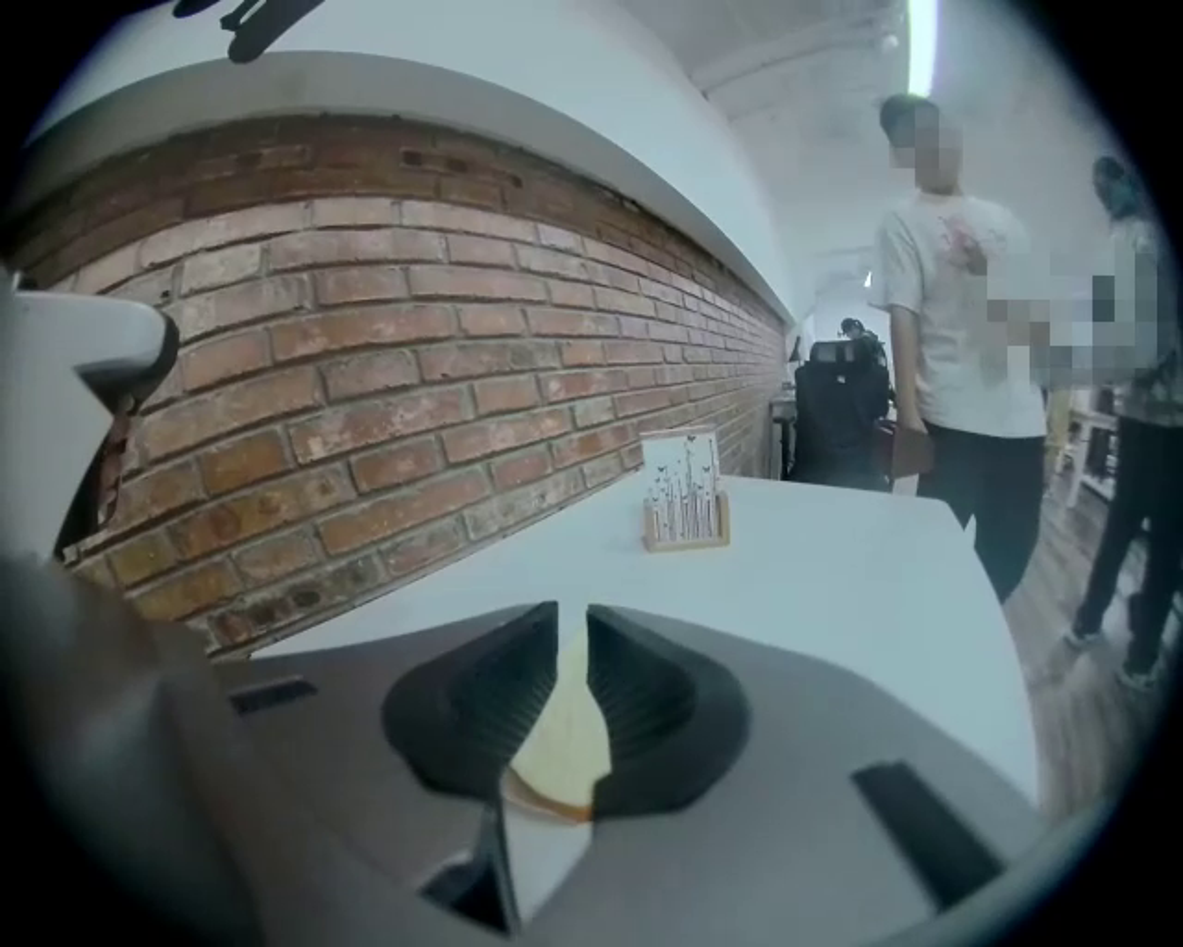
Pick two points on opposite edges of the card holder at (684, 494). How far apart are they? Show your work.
Physical size ≈ 9.3 cm
Edge pixels: (646, 490), (722, 488)
Apparent size = sqrt((722 - 646)^2 + (490 - 488)^2) = 76 px
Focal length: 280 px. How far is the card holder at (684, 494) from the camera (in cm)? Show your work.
Distance from the camera = focal length * physical size / apparent size = 280 * 9.3 / 76 = 34.3 cm
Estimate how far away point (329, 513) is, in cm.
25.9
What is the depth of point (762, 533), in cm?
31.8
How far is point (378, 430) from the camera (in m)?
0.292
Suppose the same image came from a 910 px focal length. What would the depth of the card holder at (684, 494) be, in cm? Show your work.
Distance from the camera = focal length * physical size / apparent size = 910 * 9.3 / 76 = 111.4 cm
